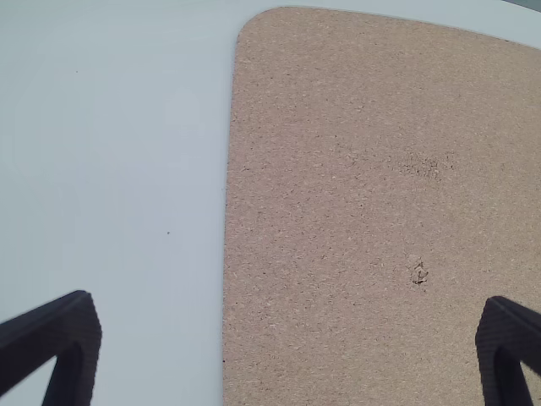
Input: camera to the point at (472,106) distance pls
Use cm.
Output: 30.9 cm.
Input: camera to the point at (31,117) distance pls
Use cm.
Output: 27.8 cm.
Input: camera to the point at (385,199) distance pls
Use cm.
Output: 28.9 cm.
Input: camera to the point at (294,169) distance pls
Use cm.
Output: 28.8 cm.
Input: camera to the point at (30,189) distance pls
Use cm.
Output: 26.9 cm.
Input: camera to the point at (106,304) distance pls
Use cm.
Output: 26.2 cm.
